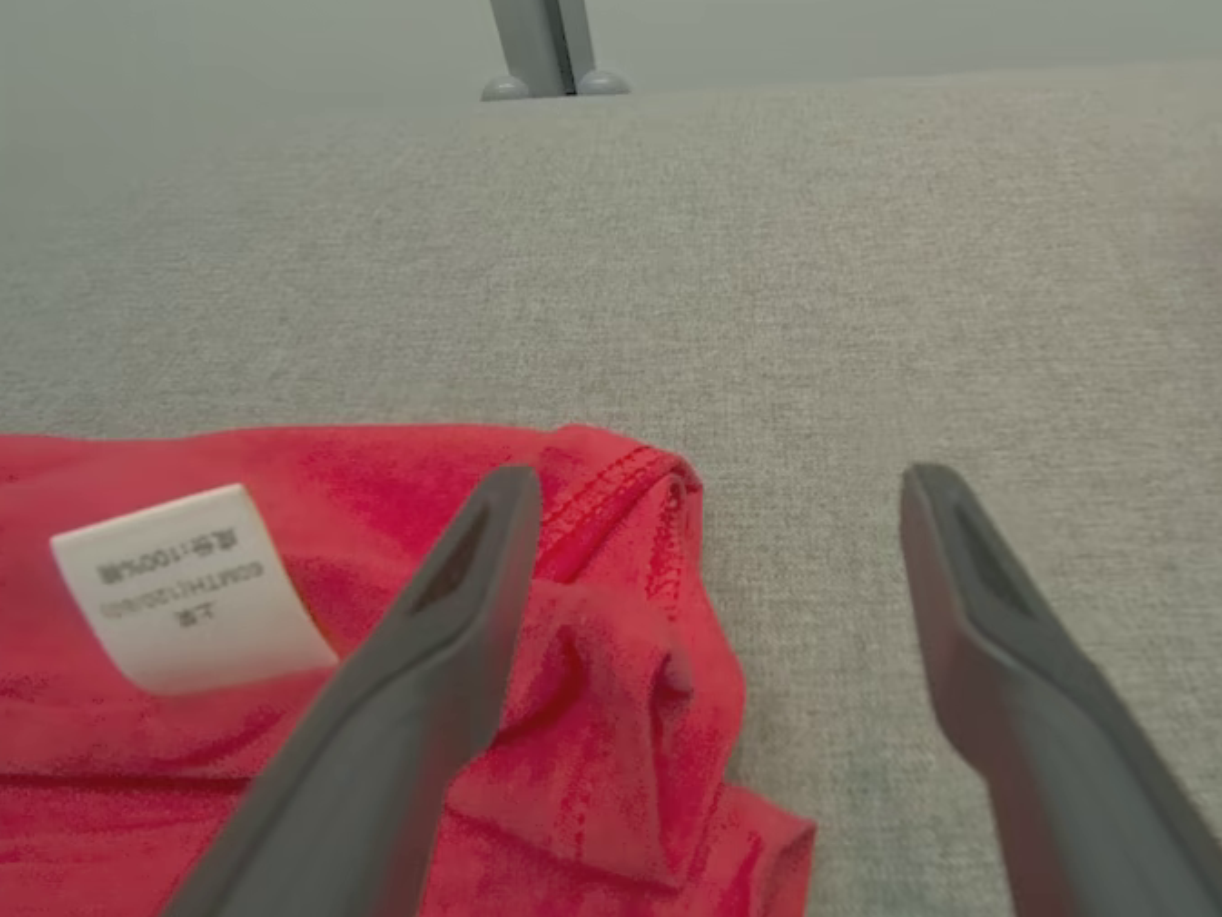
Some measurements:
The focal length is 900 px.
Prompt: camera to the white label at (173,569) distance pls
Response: 11.3 cm

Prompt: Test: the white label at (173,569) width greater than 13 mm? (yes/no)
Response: yes

